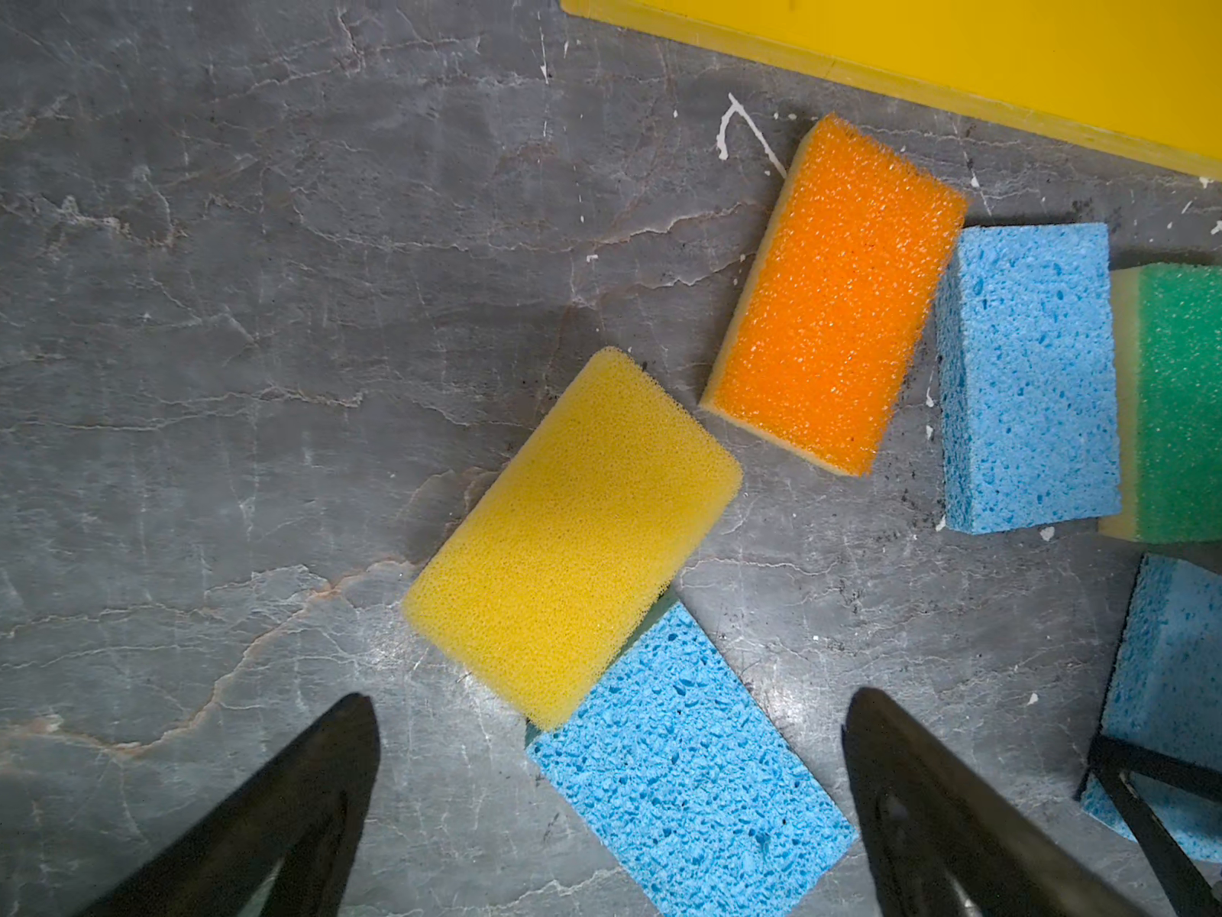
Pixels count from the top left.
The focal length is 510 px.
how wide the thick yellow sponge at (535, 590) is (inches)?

I'd say 2.7 inches.

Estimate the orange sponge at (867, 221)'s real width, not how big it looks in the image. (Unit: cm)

My estimate is 7.1 centimetres.

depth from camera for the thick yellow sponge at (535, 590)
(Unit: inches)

Its depth is about 7.0 inches.

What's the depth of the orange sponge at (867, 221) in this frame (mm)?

200 millimetres or so.

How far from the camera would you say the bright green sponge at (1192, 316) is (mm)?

Maybe 224 millimetres.

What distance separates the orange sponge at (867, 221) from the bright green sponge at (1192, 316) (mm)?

159 millimetres

